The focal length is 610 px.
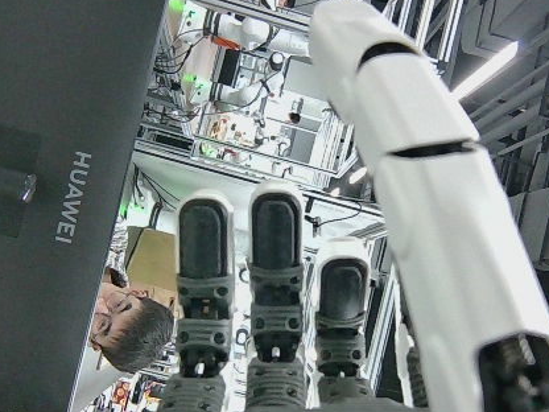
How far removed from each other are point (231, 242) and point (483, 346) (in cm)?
12.4

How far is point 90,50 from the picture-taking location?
71.7cm

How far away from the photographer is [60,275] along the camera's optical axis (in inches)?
27.49

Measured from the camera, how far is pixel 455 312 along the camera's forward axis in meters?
0.084

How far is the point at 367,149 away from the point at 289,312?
0.336 feet

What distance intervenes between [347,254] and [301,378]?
44 mm

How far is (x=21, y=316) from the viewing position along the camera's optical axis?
69.5 centimetres

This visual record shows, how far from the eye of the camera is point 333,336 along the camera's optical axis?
0.669 feet

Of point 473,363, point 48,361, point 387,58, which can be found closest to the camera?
point 473,363

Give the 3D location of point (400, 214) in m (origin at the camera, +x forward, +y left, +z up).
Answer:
(0.099, -0.020, -0.001)

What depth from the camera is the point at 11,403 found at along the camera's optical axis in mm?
690

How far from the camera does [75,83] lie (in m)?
0.714

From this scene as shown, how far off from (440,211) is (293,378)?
11.1cm

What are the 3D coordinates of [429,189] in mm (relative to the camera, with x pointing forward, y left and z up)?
(94, -24, 3)

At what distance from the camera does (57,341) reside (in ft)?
2.268

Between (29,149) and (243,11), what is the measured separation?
1792mm

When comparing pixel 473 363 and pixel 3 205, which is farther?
pixel 3 205

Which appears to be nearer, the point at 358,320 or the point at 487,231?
the point at 487,231

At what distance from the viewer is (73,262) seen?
70.0 cm

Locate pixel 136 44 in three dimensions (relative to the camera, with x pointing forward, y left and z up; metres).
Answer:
(0.718, 0.157, 0.183)

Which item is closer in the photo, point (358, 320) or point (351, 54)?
point (351, 54)

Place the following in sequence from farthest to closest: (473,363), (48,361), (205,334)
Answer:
(48,361) → (205,334) → (473,363)

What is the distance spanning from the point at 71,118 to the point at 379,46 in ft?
2.130
